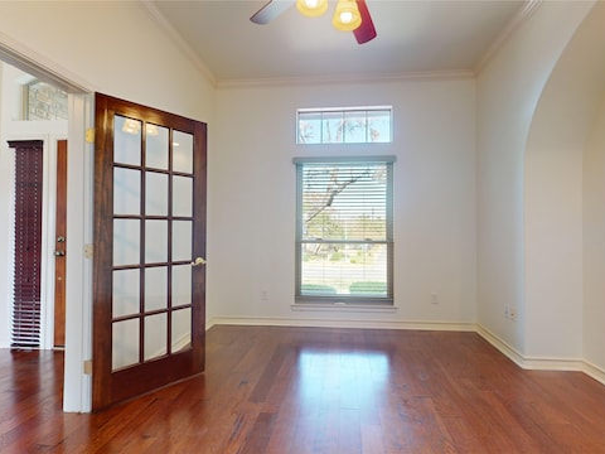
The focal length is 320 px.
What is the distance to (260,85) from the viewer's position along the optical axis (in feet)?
13.7

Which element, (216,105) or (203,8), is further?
(216,105)

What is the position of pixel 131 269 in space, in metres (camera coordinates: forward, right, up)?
(2.48, -1.27, -0.32)

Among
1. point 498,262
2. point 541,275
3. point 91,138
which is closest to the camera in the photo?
point 91,138

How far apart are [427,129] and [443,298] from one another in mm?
2118

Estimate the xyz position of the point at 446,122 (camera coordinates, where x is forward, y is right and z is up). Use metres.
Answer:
(3.87, 1.81, 1.29)

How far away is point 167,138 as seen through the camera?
8.76 feet

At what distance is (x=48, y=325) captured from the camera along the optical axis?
11.3ft

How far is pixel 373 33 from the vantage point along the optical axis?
225 cm

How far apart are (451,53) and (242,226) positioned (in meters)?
3.19

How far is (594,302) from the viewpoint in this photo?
2566 millimetres

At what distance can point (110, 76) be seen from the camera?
2.42 m

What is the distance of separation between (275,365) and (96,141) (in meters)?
2.28

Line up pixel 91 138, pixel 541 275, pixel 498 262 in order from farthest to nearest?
1. pixel 498 262
2. pixel 541 275
3. pixel 91 138

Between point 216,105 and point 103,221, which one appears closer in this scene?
point 103,221

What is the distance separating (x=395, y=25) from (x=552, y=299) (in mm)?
2887

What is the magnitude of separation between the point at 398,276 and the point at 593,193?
6.80ft

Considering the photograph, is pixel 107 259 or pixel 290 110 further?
pixel 290 110

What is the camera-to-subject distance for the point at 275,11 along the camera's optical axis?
6.92ft

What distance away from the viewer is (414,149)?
3.93m

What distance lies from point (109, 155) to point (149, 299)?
3.65ft

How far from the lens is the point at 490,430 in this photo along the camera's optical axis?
1891mm

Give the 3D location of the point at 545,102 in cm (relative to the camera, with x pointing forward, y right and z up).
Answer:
(254, 202, 103)
